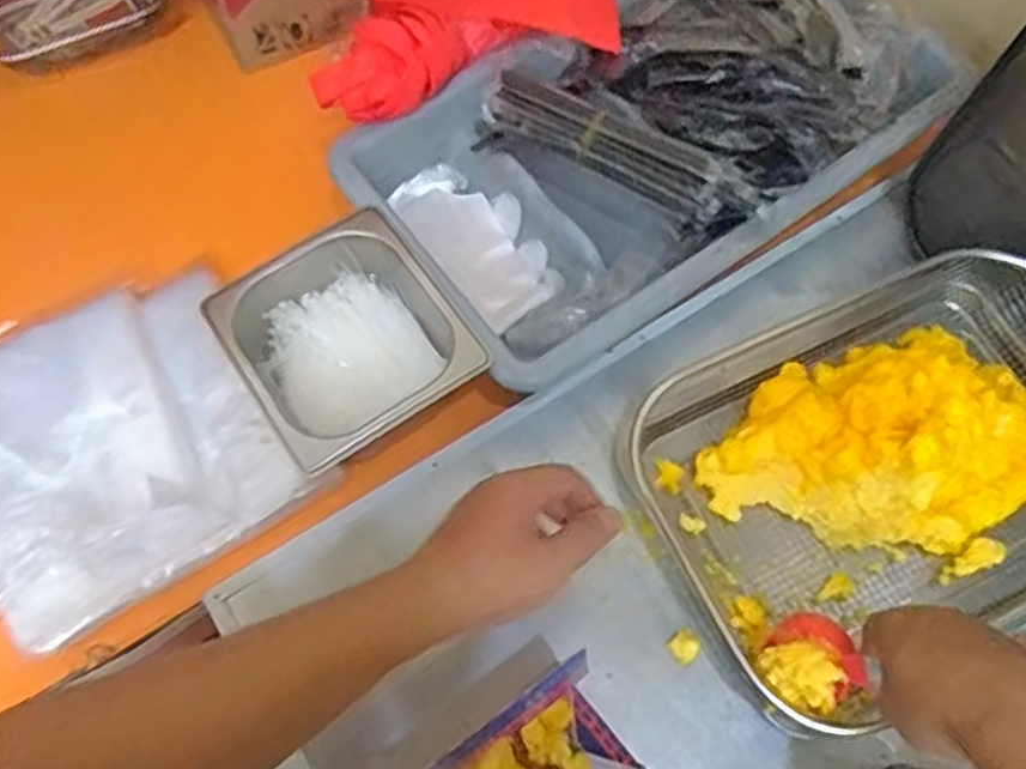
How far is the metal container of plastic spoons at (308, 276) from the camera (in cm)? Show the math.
Edge pixels: (251, 393), (433, 279)
Physical size ≈ 17.0 cm
Size in the image = √((433 − 251)² + (393 − 279)²) = 215 px
Focal length ≈ 860 px
Distance from the camera = focal length × physical size ÷ size in the image = 860 × 17.0 ÷ 215 = 68.0 cm
